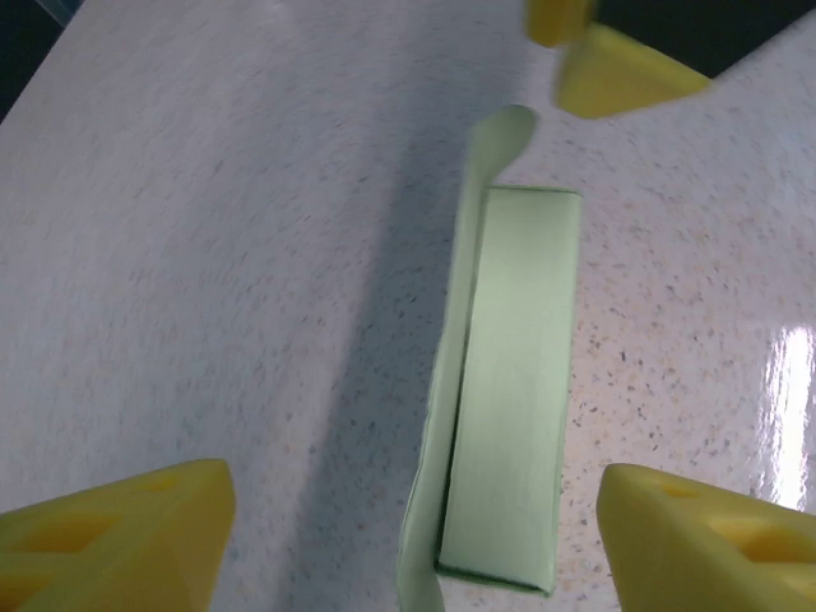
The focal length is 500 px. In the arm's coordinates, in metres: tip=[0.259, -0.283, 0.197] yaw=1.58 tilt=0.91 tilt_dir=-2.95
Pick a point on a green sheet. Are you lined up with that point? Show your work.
Green sheet: at (482, 528)
Spot straight below the gripper: (468, 503)
Gap right in the image ~ 0.004 m
Gap up in the image ~ -0.007 m
Image right, in the arm's axes = (cos(yaw), sin(yaw)) = (cos(1.58), sin(1.58)) = (-0.009, 1.000)
Image up, in the arm's axes = (-sin(yaw), cos(yaw)) = (-1.000, -0.009)
Move = gap right * image right + gap up * image up = 0.004 * (-0.009, 1.000) + (-0.007) * (-1.000, -0.009) = (0.007, 0.004) m
New position = tip + move = (0.259, -0.283) + (0.007, 0.004) = (0.266, -0.279) m
Length of the move = sqrt(0.007**2 + 0.004**2) = 0.008 m
Lined up (within 0.02 m)? 0.008 < 0.02, so yes
